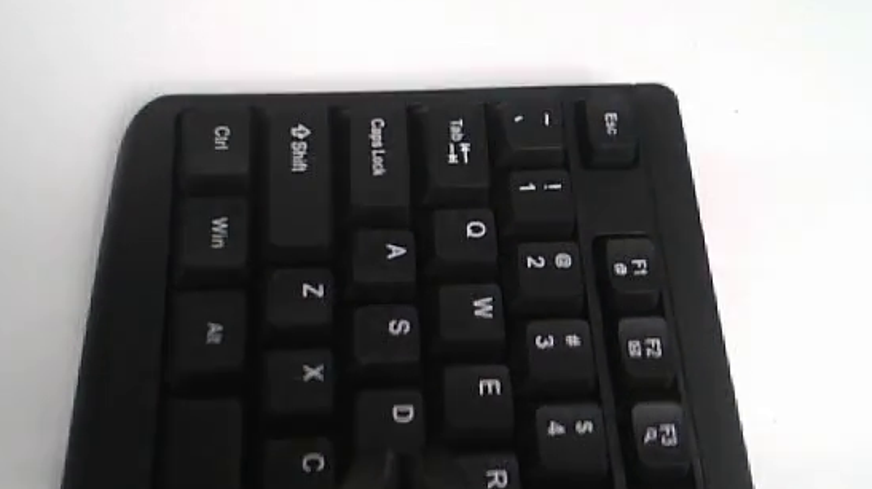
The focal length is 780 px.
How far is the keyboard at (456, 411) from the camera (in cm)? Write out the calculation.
Real span ≈ 14.3 cm
Edge pixels: (75, 413), (735, 411)
Apparent span = √((735 − 75)² + (413 − 411)²) = 660 px
Depth = focal length × real span / apparent span = 780 × 14.3 / 660 = 16.9 cm
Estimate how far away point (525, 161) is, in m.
0.19
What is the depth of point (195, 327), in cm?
17.2
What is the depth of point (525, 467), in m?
0.17
